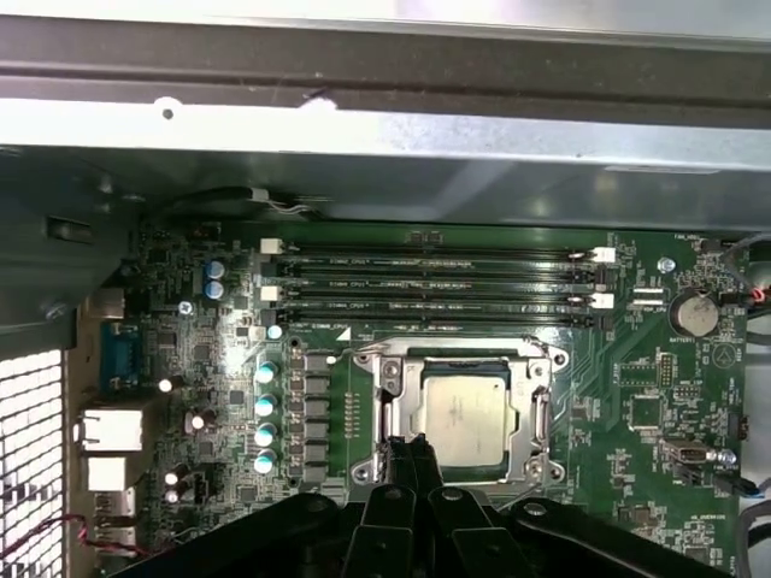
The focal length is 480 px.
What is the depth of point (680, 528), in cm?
23.5
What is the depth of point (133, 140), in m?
0.072
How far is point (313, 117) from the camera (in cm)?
7.3
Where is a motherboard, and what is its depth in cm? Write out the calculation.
Position in the image: (566, 361)
Endpoints: (108, 377), (741, 402)
Size in the image = √((741 − 108)² + (402 − 377)²) = 633 px
Physical size ≈ 30.1 cm
Depth = focal length × physical size / size in the image = 480 × 30.1 / 633 = 22.8 cm
